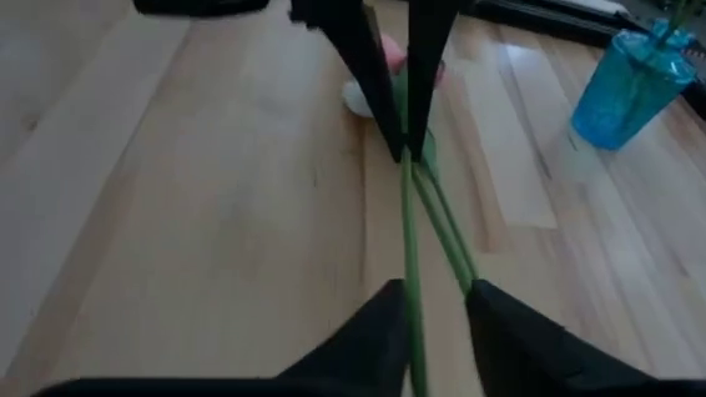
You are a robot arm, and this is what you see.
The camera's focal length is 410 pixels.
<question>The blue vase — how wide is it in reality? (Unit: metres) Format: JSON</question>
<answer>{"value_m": 0.062}</answer>
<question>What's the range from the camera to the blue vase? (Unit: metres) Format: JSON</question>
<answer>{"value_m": 0.307}</answer>
